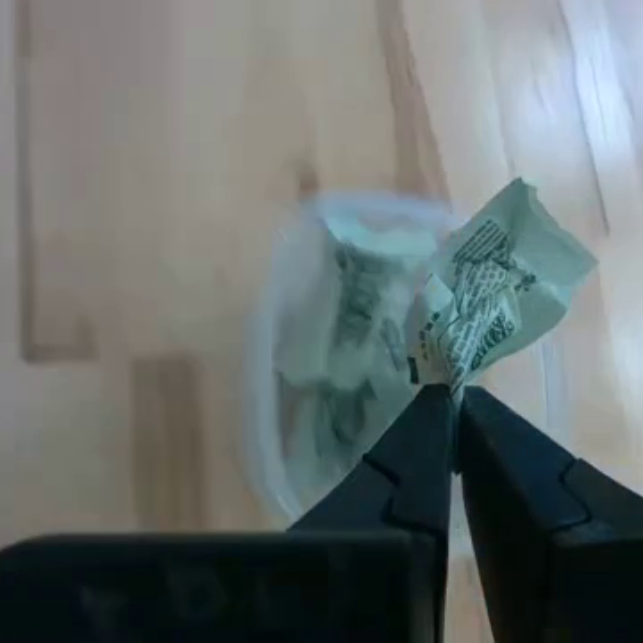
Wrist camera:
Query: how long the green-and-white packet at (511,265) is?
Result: I'd guess 4.2 cm.
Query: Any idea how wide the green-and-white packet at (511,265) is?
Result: It's about 2.5 cm across.
